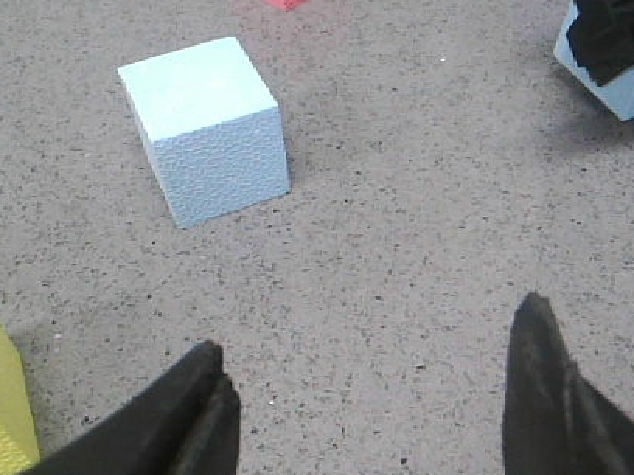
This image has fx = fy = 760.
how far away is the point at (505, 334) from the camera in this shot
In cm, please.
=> 32.8
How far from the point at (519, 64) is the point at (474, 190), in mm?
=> 111
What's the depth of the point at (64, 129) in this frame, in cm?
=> 43.8
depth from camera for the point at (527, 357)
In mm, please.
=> 109
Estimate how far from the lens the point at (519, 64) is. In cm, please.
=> 45.0
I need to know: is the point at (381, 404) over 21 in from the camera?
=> no
